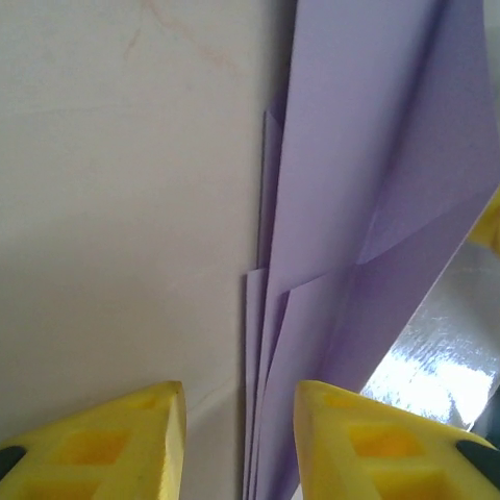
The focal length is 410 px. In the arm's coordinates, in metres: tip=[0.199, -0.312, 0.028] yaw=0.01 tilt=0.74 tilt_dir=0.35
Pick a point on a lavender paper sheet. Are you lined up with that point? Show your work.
Lavender paper sheet: at (442, 171)
Where the gripper would land if it went straight down: (207, 380)
Gap right in the picture: about 0.082 m
Gap up in the picture: about 0.049 m
Picture right, in the arm's axes = (cos(yaw), sin(yaw)) = (cos(0.01), sin(0.01)) = (1.000, 0.010)
Picture up, in the arm's axes = (-sin(yaw), cos(yaw)) = (-0.010, 1.000)
Move = gap right * picture right + gap up * picture up = 0.082 * (1.000, 0.010) + 0.049 * (-0.010, 1.000) = (0.082, 0.050) m
New position = tip + move = (0.199, -0.312) + (0.082, 0.050) = (0.281, -0.262) m
Length of the move = sqrt(0.082^2 + 0.050^2) = 0.096 m
Lined up (within 0.02 m)? 0.096 >= 0.02, so no
